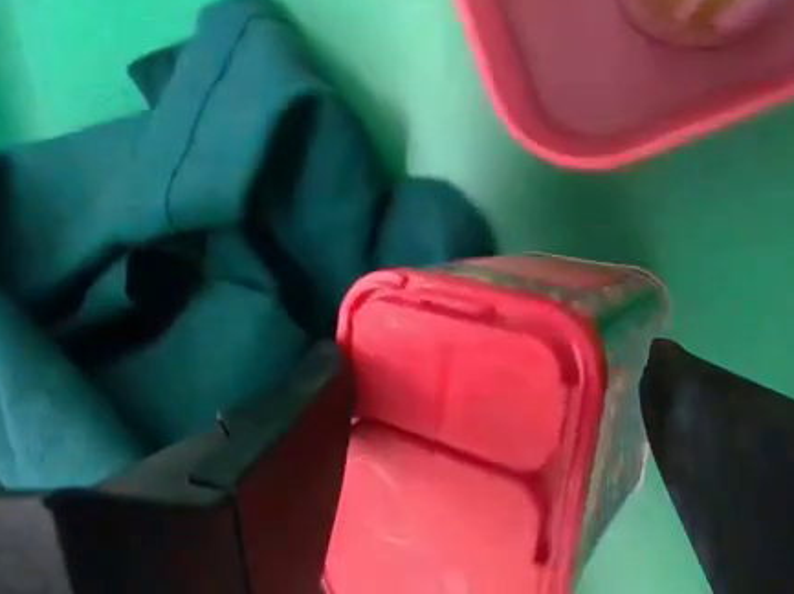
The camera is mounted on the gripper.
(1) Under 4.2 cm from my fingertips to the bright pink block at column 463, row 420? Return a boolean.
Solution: True
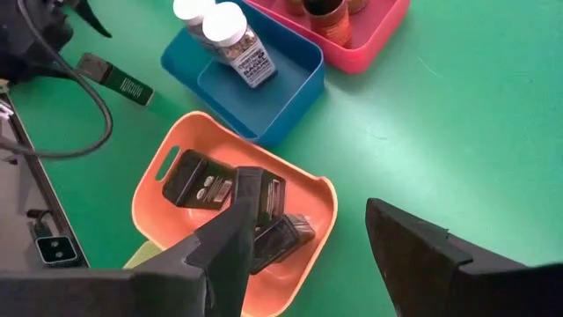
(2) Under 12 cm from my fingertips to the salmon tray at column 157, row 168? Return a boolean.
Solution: False
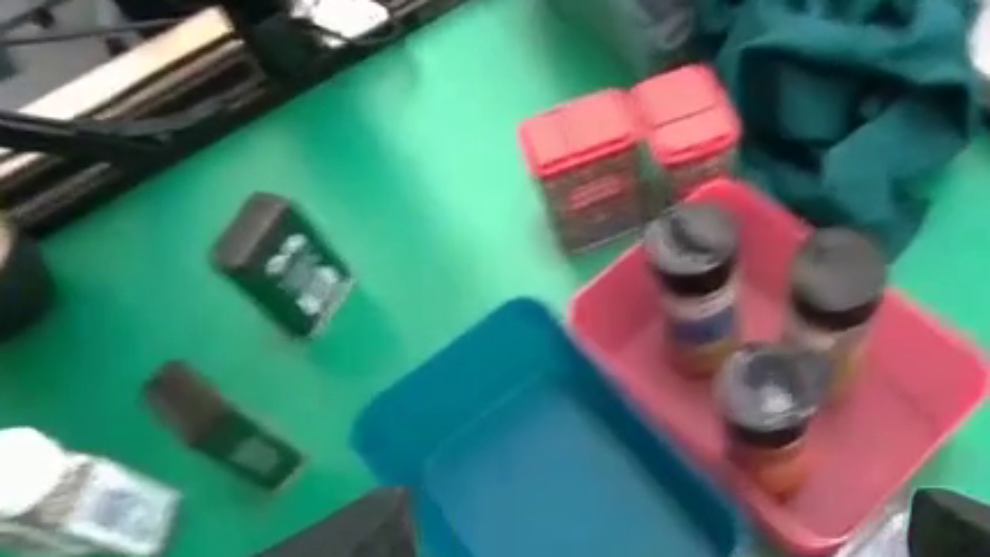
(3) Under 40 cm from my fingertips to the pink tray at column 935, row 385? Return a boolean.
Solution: True
